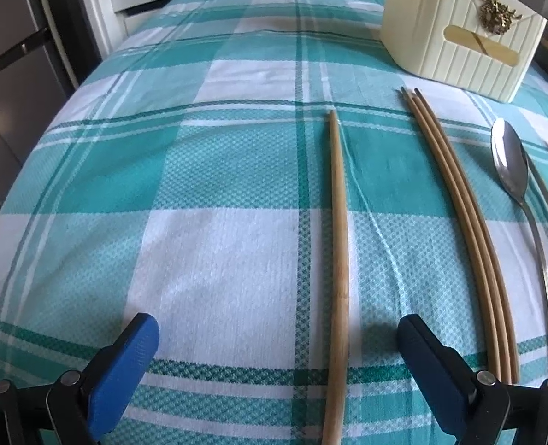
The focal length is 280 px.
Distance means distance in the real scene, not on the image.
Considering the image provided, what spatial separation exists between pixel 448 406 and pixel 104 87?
1.125 ft

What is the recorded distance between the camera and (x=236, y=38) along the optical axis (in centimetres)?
27.5

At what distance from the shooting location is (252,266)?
0.124 metres

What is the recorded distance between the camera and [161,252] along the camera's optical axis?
12.8 cm

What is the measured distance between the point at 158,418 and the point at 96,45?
0.748m

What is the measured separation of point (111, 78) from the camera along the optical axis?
24.0 centimetres

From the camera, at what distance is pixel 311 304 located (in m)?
0.114

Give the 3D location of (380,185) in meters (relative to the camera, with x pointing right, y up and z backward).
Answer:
(0.059, 0.021, -0.149)

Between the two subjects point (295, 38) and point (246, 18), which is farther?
point (246, 18)

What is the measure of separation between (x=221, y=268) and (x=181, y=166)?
0.236ft

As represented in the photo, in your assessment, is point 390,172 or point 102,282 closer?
point 102,282

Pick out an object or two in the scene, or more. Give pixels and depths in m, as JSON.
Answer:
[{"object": "desk", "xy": [232, 254], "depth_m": 0.127}]

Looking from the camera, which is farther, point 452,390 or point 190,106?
point 190,106

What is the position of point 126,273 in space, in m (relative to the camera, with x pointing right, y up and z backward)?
(-0.071, -0.024, -0.122)

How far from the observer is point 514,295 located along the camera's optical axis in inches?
4.31

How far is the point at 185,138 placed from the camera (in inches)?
6.81

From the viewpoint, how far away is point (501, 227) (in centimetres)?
13.3

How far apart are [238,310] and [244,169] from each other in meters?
0.079
